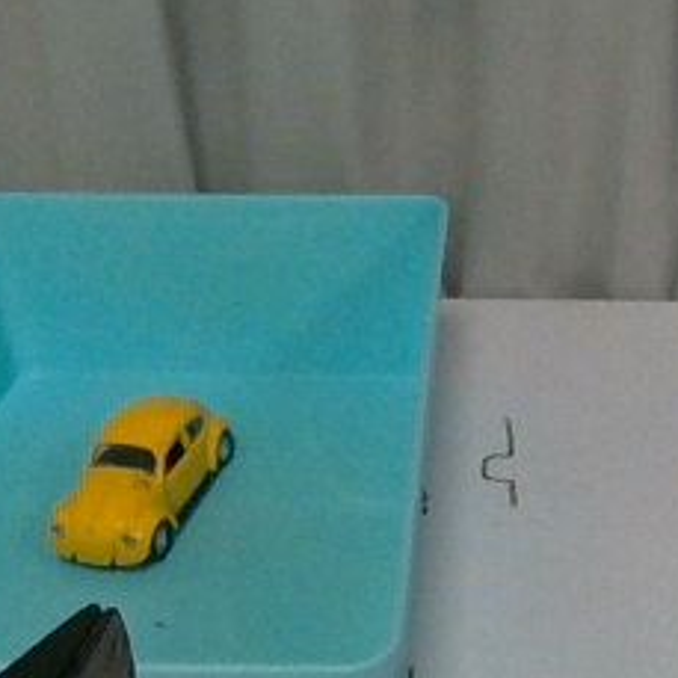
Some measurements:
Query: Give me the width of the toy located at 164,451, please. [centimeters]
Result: 4.6 centimeters
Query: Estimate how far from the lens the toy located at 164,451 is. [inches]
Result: 19.1 inches
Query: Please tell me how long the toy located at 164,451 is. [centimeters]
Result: 8.3 centimeters
